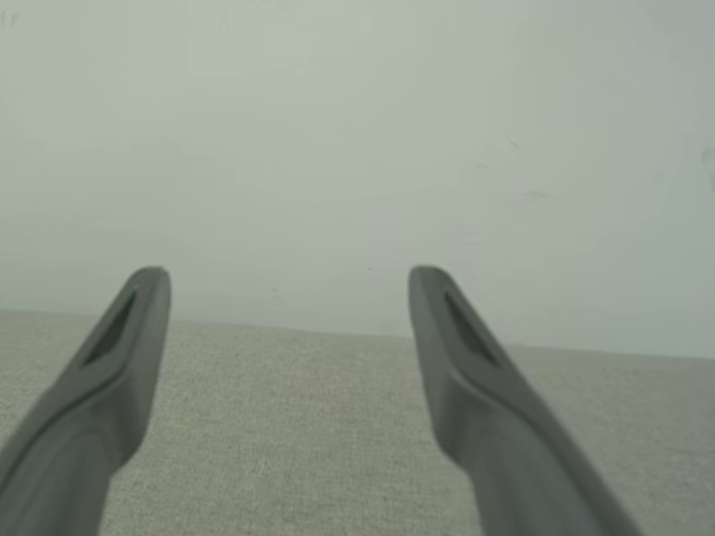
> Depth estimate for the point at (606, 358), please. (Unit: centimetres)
49.0 cm
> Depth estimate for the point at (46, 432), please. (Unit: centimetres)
7.1 cm
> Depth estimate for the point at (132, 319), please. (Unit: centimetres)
9.1 cm
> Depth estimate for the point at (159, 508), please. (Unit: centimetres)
29.2 cm
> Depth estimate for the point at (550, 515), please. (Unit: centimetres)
6.8 cm
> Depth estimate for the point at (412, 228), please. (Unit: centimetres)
64.8 cm
